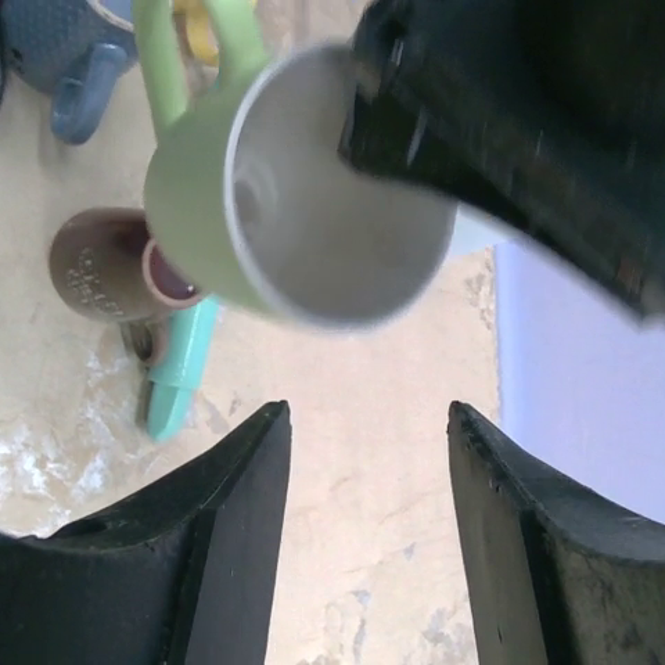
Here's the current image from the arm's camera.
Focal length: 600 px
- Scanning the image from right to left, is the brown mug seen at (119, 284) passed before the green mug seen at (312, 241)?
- No
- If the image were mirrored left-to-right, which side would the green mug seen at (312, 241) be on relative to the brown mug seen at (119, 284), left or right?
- Left
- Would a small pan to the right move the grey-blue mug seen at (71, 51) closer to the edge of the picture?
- Yes
